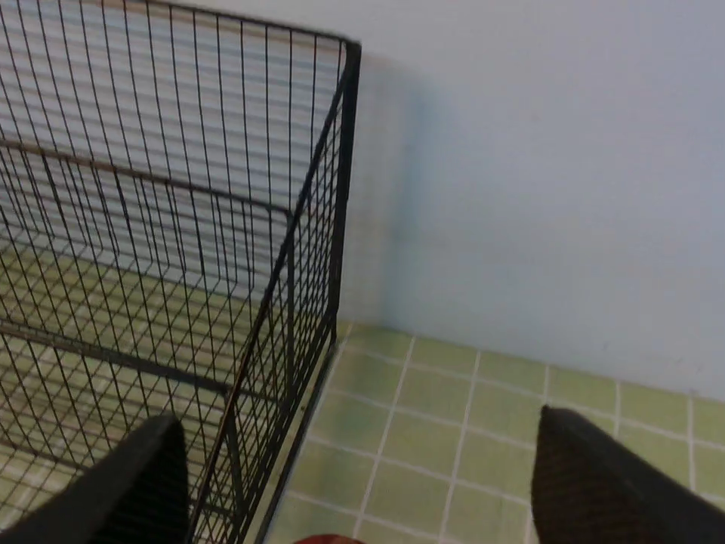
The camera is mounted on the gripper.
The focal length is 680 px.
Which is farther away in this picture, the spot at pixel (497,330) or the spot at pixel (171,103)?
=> The spot at pixel (497,330).
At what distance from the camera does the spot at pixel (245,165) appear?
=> 17.1 in.
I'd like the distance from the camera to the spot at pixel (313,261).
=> 16.0 in.
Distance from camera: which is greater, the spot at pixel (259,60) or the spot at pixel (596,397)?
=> The spot at pixel (596,397).
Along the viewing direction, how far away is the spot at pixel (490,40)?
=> 13.5 in.
